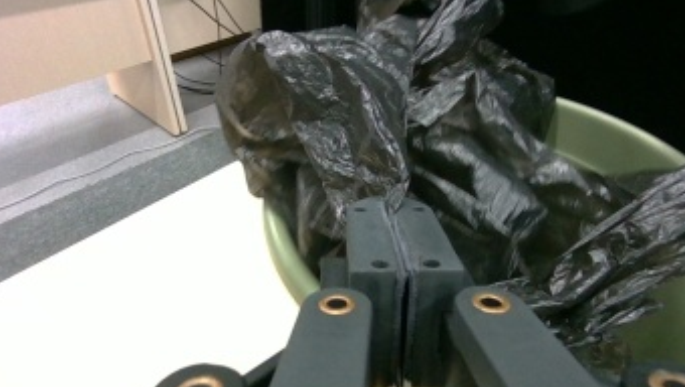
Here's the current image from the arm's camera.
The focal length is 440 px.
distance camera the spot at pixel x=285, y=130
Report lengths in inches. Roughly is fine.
6 inches
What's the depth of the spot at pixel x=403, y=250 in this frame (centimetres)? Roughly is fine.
9 centimetres
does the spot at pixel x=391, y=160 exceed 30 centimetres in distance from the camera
No
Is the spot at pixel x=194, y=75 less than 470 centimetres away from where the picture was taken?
Yes
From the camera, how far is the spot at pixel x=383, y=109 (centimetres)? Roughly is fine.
14 centimetres
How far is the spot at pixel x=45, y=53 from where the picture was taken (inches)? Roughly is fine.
53 inches
